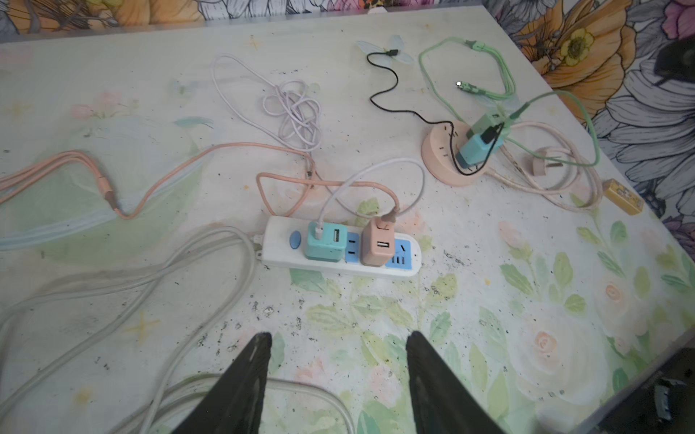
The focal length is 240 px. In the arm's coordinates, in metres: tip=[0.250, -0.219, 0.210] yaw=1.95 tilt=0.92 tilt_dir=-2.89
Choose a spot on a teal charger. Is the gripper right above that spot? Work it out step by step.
Teal charger: pixel (327, 249)
Going straight down, the gripper lands at: (308, 339)
Offset right in the picture ≈ 0.011 m
Offset up in the picture ≈ 0.077 m
Picture right, in the arm's axes = (cos(yaw), sin(yaw)) = (cos(1.95), sin(1.95)) = (-0.370, 0.929)
Picture up, in the arm's axes = (-sin(yaw), cos(yaw)) = (-0.929, -0.370)
Move = offset right · picture right + offset up · picture up = 0.011 · (-0.370, 0.929) + 0.077 · (-0.929, -0.370) = (-0.076, -0.018) m
Target = tip + move = (0.250, -0.219) + (-0.076, -0.018) = (0.174, -0.237) m
Distance to move = √((-0.076)² + (-0.018)²) = 0.078 m
Lined up (within 0.02 m)? 0.078 ≥ 0.02, so no
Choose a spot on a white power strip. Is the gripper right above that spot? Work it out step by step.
White power strip: pixel (278, 254)
Going straight down, the gripper lands at: (308, 339)
Offset right in the picture ≈ -0.038 m
Offset up in the picture ≈ 0.082 m
Picture right, in the arm's axes = (cos(yaw), sin(yaw)) = (cos(1.95), sin(1.95)) = (-0.370, 0.929)
Picture up, in the arm's axes = (-sin(yaw), cos(yaw)) = (-0.929, -0.370)
Move = offset right · picture right + offset up · picture up = -0.038 · (-0.370, 0.929) + 0.082 · (-0.929, -0.370) = (-0.062, -0.066) m
Target = tip + move = (0.250, -0.219) + (-0.062, -0.066) = (0.188, -0.285) m
Distance to move = √((-0.062)² + (-0.066)²) = 0.091 m
Lined up (within 0.02 m)? 0.091 ≥ 0.02, so no
